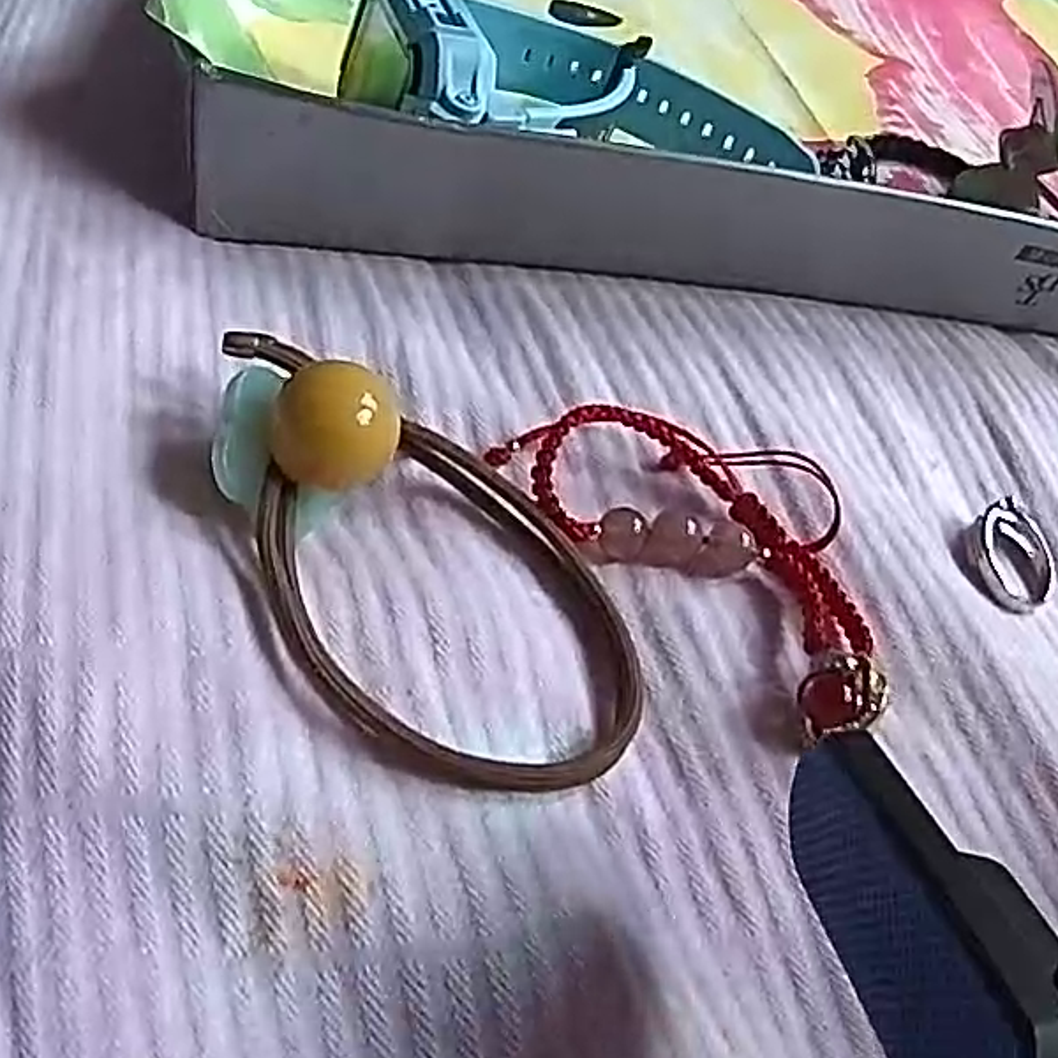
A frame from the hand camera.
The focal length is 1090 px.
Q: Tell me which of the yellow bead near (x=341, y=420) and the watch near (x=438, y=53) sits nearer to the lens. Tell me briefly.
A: The yellow bead sits closer.
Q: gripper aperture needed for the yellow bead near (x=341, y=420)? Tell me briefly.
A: Best guess: 0.7 in.
